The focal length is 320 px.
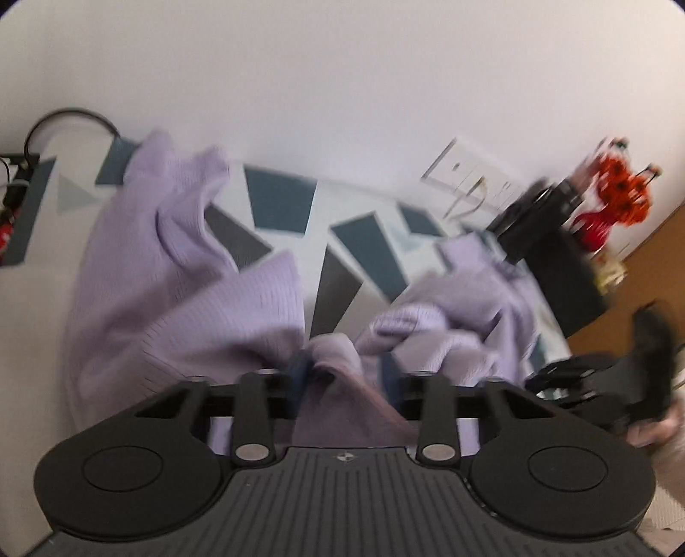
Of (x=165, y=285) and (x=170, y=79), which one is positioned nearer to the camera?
(x=165, y=285)

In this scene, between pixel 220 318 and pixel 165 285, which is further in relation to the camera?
pixel 165 285

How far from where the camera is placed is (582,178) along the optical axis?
0.674 meters

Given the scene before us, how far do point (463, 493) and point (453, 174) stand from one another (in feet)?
1.892

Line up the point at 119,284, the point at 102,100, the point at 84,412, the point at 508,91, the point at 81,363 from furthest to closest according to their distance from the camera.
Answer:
the point at 508,91
the point at 102,100
the point at 119,284
the point at 81,363
the point at 84,412

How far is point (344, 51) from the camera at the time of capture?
310 mm

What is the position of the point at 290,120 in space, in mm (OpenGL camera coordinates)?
(-70, 208, -370)

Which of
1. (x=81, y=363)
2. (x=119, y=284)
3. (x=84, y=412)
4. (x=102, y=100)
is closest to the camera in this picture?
(x=84, y=412)

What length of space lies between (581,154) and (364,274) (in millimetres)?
682

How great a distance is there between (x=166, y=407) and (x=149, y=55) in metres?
0.358

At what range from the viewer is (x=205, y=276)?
0.247 meters

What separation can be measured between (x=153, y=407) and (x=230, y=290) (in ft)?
0.337

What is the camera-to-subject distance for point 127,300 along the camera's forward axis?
193mm

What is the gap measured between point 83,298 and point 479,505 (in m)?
0.259

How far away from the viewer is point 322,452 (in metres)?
0.060

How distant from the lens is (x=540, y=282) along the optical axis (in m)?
0.736

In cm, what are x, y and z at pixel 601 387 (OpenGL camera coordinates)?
(24.1, -10.0, -21.3)

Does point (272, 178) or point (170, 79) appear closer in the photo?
point (170, 79)

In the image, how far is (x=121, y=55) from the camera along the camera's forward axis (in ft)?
0.698

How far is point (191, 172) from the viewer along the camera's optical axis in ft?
0.979

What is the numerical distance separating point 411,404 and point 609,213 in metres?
0.937

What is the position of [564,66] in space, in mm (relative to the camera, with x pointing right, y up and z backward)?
(396, 387, -368)

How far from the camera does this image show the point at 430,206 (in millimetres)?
598
